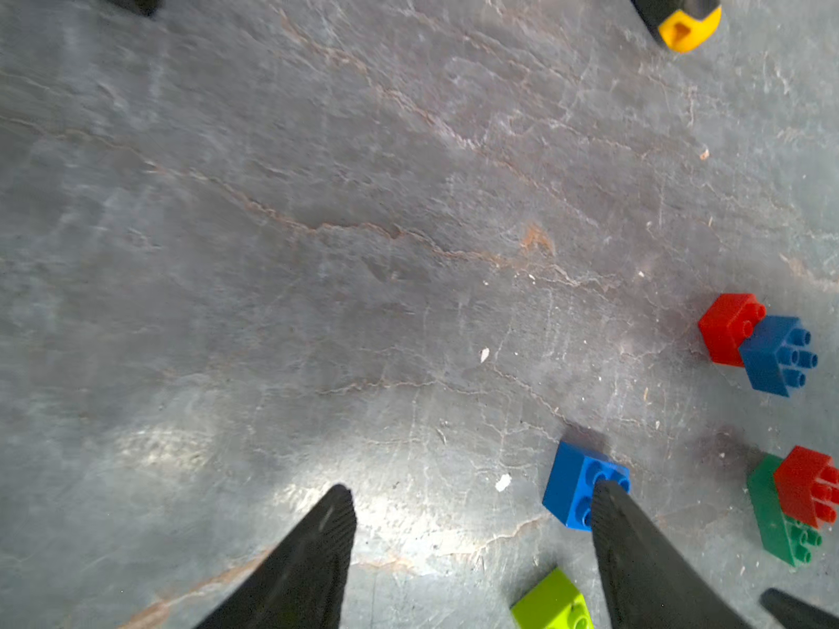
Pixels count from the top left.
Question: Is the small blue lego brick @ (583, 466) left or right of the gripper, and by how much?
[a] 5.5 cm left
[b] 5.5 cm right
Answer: b

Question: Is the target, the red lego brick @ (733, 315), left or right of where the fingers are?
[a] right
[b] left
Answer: a

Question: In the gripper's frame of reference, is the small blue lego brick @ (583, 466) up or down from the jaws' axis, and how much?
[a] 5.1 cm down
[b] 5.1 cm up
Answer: a

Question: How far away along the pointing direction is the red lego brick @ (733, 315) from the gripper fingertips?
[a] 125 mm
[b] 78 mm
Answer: a

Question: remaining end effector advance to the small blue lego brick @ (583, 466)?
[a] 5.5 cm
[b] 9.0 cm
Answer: a

